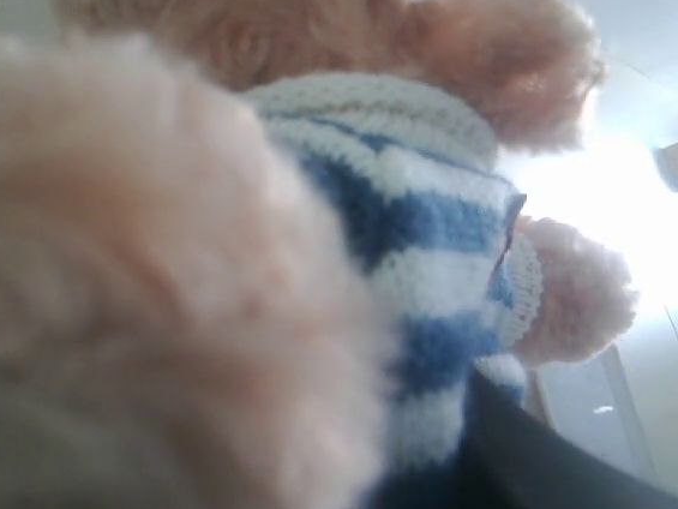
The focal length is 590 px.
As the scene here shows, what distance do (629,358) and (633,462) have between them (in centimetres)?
12.6

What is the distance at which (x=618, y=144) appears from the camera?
37.10 inches

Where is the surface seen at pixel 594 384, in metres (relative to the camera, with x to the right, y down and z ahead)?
(0.228, 0.116, 0.531)

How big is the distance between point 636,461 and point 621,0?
0.73m

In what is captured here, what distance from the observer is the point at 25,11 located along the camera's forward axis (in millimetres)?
246

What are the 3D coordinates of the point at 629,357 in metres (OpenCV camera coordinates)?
(0.304, 0.107, 0.622)

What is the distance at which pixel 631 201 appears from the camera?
2.870ft

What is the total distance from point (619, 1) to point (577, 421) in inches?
29.25

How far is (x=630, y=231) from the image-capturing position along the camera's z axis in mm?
808

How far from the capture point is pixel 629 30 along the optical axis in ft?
3.48

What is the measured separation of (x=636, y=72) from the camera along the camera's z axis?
4.321 feet

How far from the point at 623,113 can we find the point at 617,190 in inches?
11.72

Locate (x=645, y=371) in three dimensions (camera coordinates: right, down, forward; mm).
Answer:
(330, 126, 641)

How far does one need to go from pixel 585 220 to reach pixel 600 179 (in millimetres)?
152

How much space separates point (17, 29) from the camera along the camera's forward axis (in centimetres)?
24.0

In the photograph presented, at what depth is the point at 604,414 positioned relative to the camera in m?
0.52

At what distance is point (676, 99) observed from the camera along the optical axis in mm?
1620

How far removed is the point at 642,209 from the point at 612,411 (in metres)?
0.47
